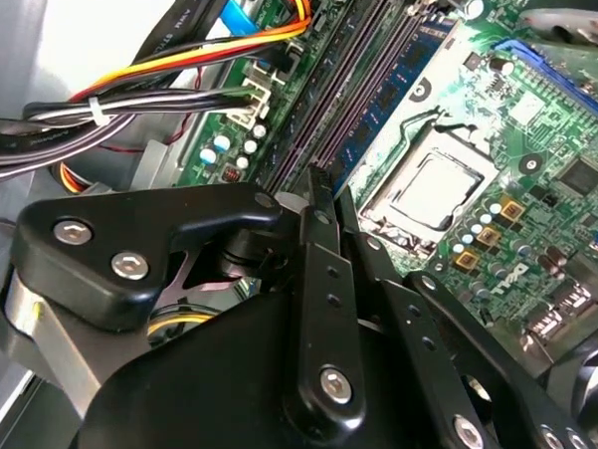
deeper object, point (92,338) vs point (458,272) = point (458,272)
foreground pick, point (78,346) vs point (239,224) = point (78,346)
camera-to-point (403,70) distance (millimeters) = 153
camera range to point (15,37) (millimeters) = 182
measured depth of point (346,252) (millimeters) = 130
distance between point (403,70) and point (92,338) (millimeters) = 139
real distance point (15,37) to point (239,224) (millimeters) = 166
spatial distance point (346,252) to point (78,346) (millimeters) = 83
